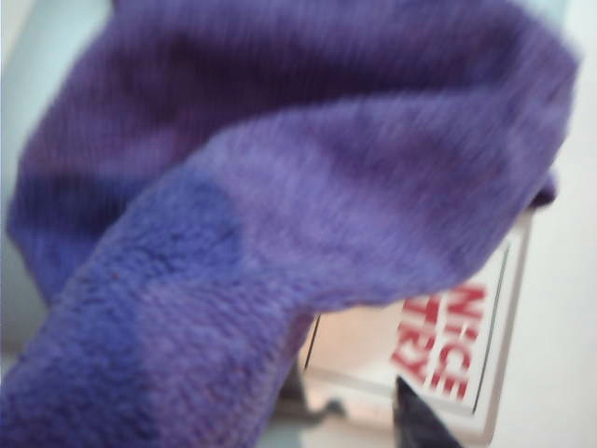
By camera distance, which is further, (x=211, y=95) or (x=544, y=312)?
(x=544, y=312)

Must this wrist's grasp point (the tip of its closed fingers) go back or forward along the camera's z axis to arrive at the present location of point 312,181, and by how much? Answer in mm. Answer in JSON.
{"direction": "forward", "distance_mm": 33}

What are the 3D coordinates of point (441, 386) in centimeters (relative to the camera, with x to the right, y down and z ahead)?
(5.8, 6.9, 18.3)

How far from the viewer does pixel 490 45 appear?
0.138m

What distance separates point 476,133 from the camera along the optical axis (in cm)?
13.5

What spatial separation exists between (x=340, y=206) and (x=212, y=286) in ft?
0.162

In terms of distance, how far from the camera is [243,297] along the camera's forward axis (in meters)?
0.102

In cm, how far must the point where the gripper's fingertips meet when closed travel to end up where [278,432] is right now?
9.9

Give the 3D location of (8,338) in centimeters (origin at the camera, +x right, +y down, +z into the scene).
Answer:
(-10.4, 4.0, 14.9)

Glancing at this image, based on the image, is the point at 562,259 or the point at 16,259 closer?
the point at 16,259

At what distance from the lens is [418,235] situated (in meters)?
0.142

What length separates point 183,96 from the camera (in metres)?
0.134

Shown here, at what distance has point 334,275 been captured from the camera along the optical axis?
12.5cm

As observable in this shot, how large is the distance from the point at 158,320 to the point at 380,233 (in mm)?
74

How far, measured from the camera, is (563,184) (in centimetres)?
22.9

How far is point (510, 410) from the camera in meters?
0.206

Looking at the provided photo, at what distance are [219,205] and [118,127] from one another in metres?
0.048

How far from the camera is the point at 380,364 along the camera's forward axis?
0.178 metres

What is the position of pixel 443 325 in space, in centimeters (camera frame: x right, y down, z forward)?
(6.0, 4.4, 18.6)

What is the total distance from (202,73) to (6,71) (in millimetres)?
88

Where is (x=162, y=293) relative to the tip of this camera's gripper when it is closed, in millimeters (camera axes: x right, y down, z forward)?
(-23, -23, 1)

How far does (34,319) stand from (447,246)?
14.7 cm

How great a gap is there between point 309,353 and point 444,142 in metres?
0.098

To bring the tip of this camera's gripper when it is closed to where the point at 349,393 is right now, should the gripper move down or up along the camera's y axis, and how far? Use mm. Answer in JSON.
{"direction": "down", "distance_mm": 31}

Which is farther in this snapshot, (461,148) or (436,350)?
(436,350)

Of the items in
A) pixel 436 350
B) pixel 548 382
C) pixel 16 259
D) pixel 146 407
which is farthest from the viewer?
pixel 548 382

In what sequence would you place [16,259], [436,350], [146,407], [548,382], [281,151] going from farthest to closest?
[548,382], [436,350], [16,259], [281,151], [146,407]
